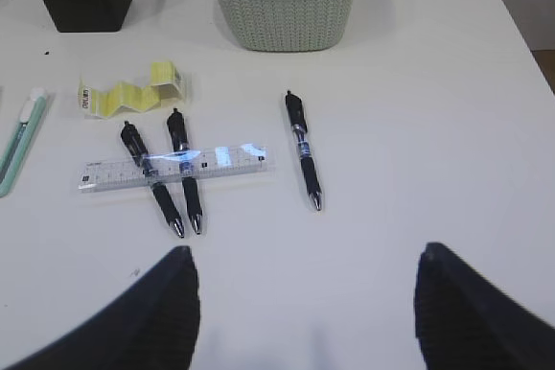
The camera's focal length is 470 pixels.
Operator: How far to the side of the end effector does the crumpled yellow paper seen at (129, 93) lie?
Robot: With respect to the gripper tips, the lateral displacement of the crumpled yellow paper seen at (129, 93) is 6.6 inches to the left.
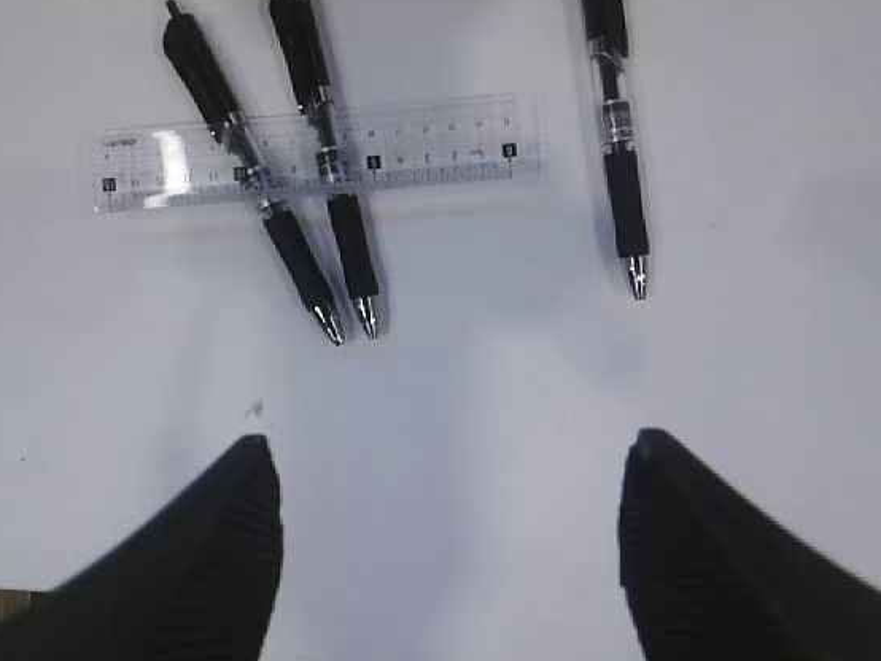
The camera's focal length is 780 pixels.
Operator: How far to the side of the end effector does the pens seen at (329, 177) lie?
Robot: With respect to the gripper tips, the lateral displacement of the pens seen at (329, 177) is 1.5 inches to the left.
